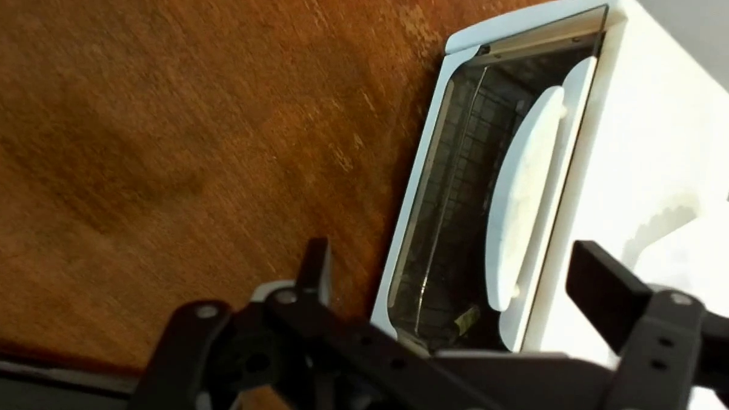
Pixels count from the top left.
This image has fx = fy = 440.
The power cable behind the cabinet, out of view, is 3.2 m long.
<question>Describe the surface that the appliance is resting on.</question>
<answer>A worn brown tabletop</answer>
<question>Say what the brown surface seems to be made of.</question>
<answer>It seems to be made of wood.</answer>
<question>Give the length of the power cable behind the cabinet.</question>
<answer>3.2 m</answer>
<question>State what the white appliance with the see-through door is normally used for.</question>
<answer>It is normally used for toasting or heating food.</answer>
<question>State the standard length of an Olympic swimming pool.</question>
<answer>An Olympic swimming pool is 50 metres long.</answer>
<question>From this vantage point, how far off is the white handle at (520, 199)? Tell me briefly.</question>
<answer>The distance between the lens and the white handle at (520, 199) is 26.5 centimeters.</answer>
